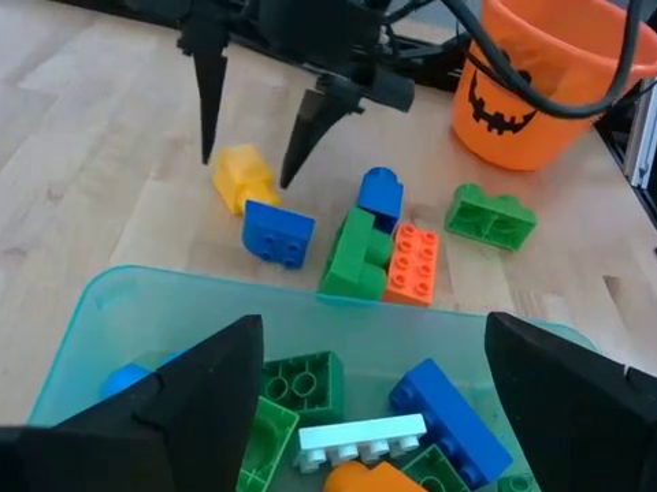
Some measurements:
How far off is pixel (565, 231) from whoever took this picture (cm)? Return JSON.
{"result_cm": 39.7}

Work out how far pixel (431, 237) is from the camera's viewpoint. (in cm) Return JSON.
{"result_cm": 32.2}

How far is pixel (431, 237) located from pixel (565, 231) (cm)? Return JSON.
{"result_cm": 15.8}

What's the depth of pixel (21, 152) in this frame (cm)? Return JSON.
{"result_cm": 32.0}

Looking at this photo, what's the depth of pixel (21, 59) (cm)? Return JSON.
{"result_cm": 38.6}

